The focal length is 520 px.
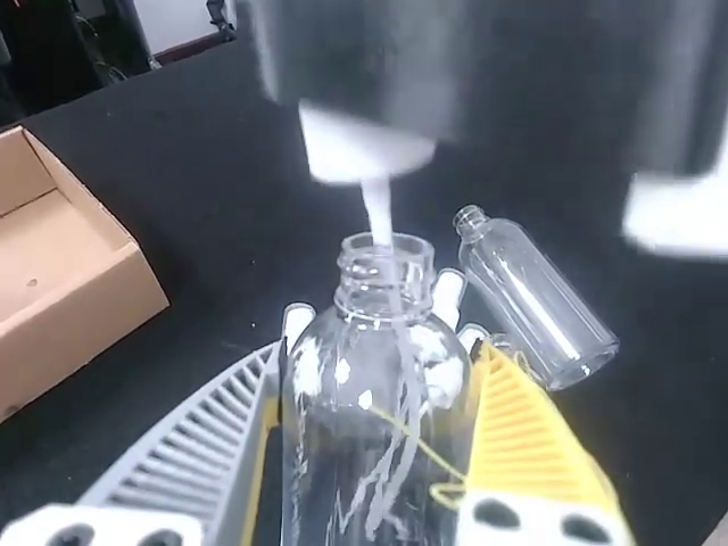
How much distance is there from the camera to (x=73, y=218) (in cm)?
38.0

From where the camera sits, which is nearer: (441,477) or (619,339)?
(441,477)

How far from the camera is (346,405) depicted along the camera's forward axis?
105 millimetres

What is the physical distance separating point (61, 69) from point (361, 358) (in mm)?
1511

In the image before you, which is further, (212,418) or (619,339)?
(619,339)

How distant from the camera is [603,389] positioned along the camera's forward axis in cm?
27.3

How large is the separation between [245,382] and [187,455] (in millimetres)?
22

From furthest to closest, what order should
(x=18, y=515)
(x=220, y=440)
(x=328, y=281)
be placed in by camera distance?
(x=328, y=281) > (x=18, y=515) > (x=220, y=440)

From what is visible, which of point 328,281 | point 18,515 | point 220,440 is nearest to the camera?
point 220,440

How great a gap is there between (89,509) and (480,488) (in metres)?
0.058

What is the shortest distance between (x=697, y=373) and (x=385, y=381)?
0.247 metres

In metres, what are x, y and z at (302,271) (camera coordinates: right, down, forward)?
(-0.032, 0.004, 0.337)

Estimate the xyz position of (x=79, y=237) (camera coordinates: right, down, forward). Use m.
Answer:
(-0.192, -0.020, 0.368)

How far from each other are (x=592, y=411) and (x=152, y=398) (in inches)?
9.13

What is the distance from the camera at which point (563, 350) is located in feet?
0.893

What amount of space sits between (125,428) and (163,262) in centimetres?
11.8

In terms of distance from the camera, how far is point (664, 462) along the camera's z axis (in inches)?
9.75

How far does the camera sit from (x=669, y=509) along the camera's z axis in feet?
0.770

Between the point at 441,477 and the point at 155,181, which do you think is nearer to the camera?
the point at 441,477

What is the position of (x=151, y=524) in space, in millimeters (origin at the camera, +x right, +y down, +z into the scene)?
(-27, 35, 71)

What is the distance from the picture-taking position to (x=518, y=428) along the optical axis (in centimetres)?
9.5

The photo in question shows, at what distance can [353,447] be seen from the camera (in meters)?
0.105

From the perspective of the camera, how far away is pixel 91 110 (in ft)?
1.583
